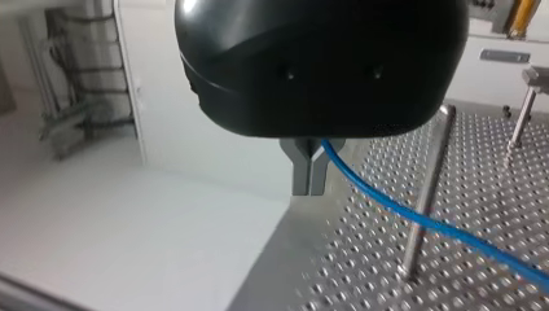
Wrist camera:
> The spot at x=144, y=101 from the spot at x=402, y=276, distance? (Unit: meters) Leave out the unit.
1.48
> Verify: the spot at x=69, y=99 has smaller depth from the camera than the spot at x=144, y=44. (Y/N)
N
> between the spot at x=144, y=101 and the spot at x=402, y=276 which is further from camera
spot at x=144, y=101
